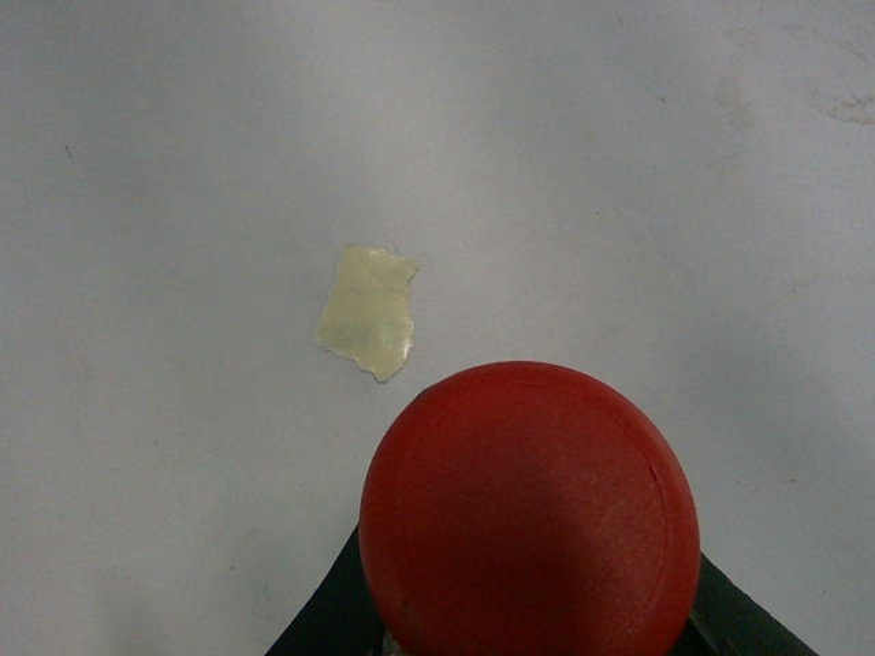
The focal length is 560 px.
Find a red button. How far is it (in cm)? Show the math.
Pixel: (527, 526)
Opposite edges: (361, 509), (693, 509)
Apparent span = 693 - 361 = 332 px
Actual span: about 3.7 cm
Distance from the camera = focal length * actual span / apparent span = 560 * 3.7 / 332 = 6.2 cm
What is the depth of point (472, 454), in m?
0.062
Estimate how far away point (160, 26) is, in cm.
15.8
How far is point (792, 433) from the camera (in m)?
0.137
